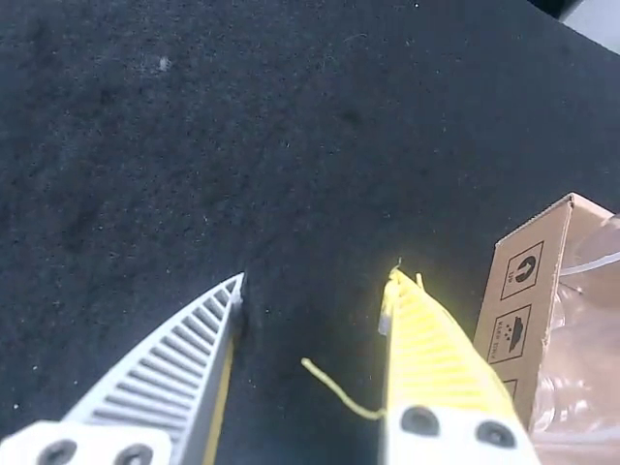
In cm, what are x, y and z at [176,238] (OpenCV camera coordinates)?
(-5.5, 0.5, 19.7)

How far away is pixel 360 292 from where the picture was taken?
206mm

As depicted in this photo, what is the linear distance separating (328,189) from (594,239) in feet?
0.385

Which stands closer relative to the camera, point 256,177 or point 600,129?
point 256,177

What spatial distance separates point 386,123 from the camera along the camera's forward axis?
0.839 feet

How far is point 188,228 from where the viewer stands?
201 mm

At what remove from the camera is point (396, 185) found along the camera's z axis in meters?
0.238

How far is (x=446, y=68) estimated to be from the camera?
29.2 centimetres

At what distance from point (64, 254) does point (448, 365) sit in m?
0.158

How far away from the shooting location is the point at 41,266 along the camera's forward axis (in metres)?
0.180

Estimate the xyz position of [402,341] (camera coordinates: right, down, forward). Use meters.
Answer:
(0.025, 0.027, 0.105)

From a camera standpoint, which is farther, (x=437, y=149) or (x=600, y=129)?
(x=600, y=129)

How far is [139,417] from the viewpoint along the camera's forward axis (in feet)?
0.267

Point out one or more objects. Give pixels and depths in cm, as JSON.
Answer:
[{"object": "box", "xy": [542, 281], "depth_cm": 17.6}]

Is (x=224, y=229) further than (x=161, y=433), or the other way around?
(x=224, y=229)

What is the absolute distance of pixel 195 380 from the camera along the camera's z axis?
92mm

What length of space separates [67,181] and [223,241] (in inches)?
2.90

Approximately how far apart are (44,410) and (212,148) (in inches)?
5.19
